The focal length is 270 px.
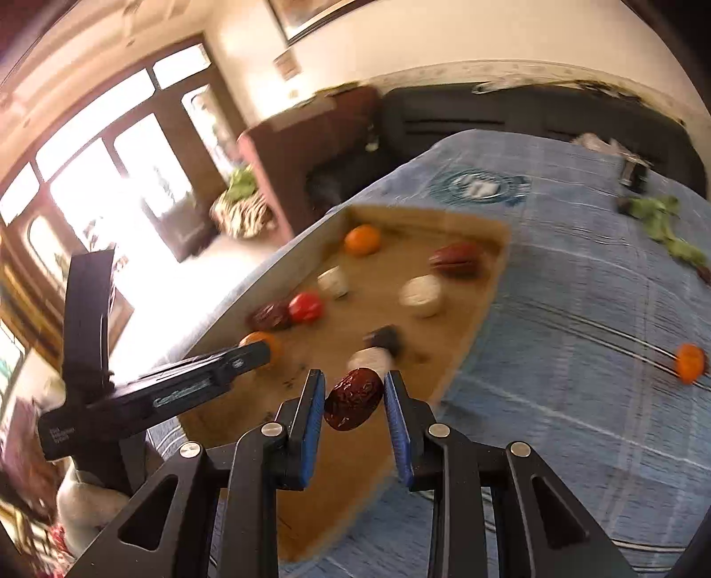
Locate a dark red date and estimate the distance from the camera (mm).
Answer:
(353, 399), 115 mm

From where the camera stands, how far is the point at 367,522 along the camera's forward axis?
12.6 cm

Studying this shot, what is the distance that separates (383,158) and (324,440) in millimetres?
1544

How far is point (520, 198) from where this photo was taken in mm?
295

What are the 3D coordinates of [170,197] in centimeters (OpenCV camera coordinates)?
(-207.6, -126.6, 245.7)

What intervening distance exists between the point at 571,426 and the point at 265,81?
3.196 metres

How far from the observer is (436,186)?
1.224 ft

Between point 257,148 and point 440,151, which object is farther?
point 257,148

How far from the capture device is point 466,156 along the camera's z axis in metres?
0.430

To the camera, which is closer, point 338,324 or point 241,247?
point 338,324

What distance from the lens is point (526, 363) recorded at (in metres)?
0.164

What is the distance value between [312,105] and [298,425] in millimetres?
1648

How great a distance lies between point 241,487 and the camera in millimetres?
53

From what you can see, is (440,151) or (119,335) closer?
(440,151)

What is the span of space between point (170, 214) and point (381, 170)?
251.0 centimetres

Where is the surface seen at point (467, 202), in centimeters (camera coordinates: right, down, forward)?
(15.6, -14.1, 32.4)

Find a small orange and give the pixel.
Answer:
(690,363)

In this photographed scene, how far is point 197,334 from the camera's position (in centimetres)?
29.2

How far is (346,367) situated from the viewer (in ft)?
0.676
